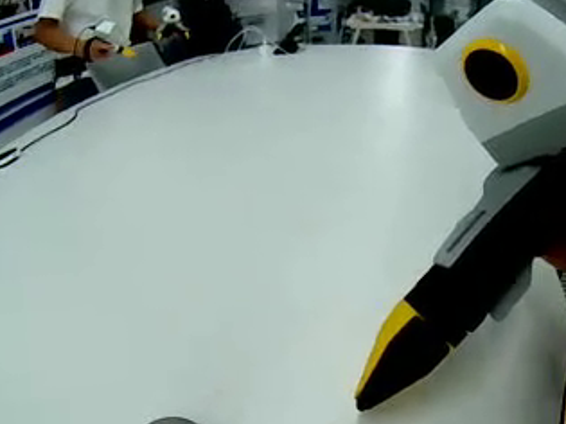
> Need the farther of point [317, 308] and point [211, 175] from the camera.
Point [211, 175].
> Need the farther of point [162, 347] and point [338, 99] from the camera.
Point [338, 99].
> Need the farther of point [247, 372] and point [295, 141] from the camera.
Point [295, 141].
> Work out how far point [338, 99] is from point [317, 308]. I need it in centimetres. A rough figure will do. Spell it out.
Forty-eight centimetres.
